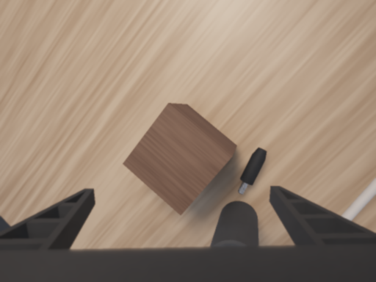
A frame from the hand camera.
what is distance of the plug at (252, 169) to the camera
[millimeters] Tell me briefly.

218 millimeters from the camera.

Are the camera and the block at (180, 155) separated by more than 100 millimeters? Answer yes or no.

yes

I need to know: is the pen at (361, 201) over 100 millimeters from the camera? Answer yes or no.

yes

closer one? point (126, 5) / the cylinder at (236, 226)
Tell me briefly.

The cylinder at (236, 226) is in front.

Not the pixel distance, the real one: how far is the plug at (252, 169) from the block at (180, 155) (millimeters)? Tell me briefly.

Straight line: 65 millimeters.

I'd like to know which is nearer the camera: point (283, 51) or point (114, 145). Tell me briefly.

It's point (283, 51).

